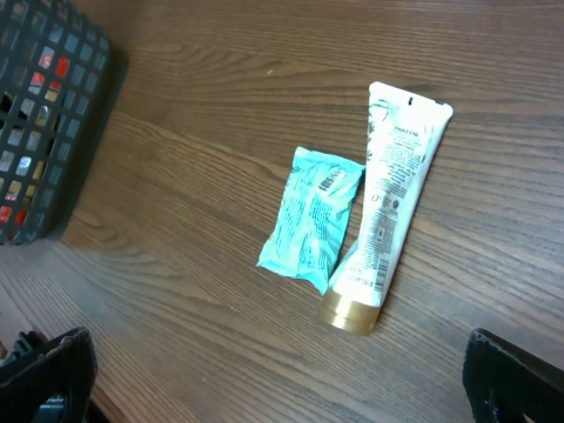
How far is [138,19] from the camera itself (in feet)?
2.024

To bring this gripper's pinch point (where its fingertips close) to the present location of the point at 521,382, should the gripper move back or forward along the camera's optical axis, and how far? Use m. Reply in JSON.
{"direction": "back", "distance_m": 0.021}

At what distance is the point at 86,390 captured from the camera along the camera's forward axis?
0.092m

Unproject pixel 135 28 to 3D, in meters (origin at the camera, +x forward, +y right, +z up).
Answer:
(0.615, -0.239, 0.299)

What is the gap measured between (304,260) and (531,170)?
0.198 meters

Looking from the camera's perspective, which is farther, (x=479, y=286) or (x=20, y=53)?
(x=20, y=53)

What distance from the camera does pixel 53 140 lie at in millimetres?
531

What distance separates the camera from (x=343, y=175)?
355 millimetres

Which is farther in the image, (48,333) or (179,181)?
(48,333)

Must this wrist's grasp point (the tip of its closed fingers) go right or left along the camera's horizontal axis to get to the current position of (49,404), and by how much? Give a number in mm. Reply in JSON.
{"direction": "left", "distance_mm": 48}

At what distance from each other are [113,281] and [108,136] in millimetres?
228

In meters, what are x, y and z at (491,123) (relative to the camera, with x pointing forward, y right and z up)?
(0.323, 0.178, 0.074)

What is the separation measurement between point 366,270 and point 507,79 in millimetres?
204

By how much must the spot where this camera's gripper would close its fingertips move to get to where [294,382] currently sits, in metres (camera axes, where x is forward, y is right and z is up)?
(0.267, 0.013, -0.128)

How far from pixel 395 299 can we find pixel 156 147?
374mm

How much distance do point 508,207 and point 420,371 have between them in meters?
0.150

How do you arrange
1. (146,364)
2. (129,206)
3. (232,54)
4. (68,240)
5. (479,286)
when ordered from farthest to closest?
(68,240), (129,206), (232,54), (146,364), (479,286)

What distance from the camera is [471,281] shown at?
12.05 inches

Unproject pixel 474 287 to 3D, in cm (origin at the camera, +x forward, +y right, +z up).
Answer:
(30.4, 15.3, -6.0)

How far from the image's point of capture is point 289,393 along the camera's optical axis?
1.185 feet

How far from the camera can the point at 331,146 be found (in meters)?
0.393

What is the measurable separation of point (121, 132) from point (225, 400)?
409 millimetres

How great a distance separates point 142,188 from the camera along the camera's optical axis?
524 millimetres

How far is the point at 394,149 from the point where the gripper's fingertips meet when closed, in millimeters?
249

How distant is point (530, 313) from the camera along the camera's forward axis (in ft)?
0.928

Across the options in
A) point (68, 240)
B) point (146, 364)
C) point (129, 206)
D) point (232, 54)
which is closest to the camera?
point (146, 364)

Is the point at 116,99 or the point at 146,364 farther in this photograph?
the point at 116,99
